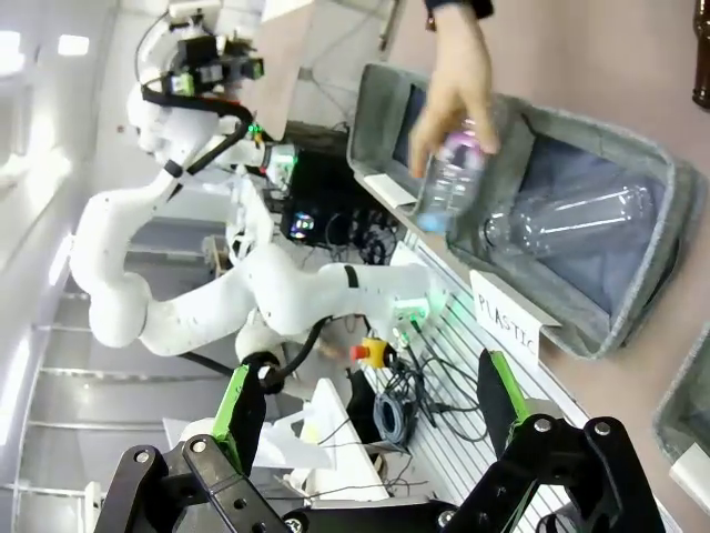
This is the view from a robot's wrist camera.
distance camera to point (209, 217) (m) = 5.24
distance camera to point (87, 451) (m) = 2.33
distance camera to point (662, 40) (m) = 0.31
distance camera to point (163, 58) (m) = 0.52
